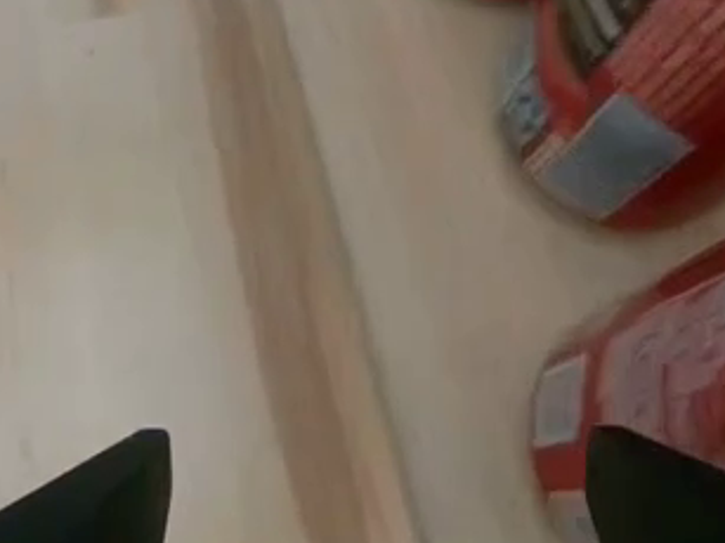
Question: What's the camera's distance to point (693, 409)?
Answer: approximately 4.6 in

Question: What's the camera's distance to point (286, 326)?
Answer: approximately 12.8 in

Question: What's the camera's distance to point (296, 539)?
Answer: approximately 11.7 in

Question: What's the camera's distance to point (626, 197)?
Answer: approximately 6.8 in

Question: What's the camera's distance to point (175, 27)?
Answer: approximately 14.1 in

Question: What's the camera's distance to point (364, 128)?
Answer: approximately 7.6 in

